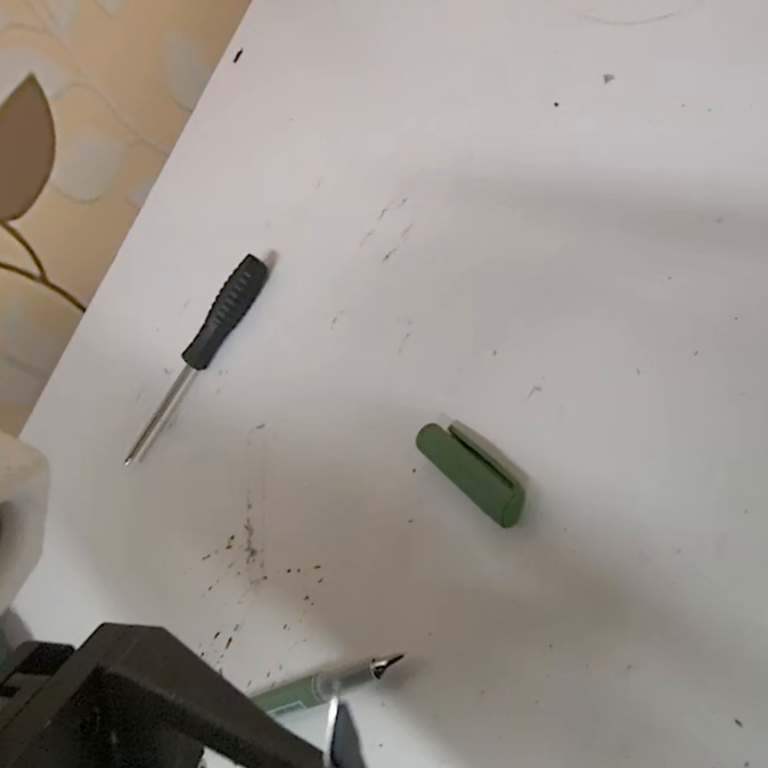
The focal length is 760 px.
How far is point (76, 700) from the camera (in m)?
0.18
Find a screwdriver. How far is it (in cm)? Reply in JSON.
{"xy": [246, 282], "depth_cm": 45.9}
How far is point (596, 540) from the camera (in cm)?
26.7
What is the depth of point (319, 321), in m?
0.42
